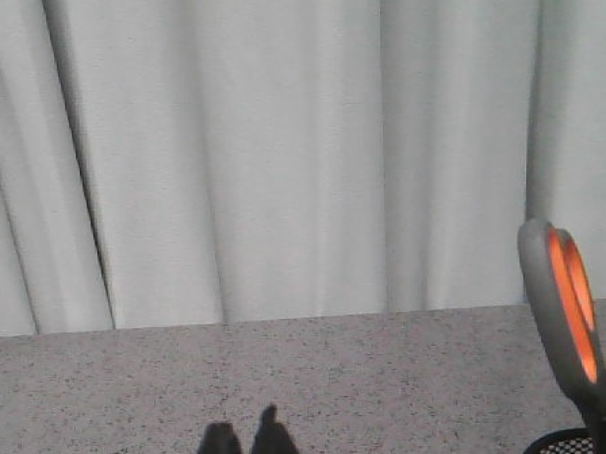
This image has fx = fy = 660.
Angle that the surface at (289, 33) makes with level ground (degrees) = 89
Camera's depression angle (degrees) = 21
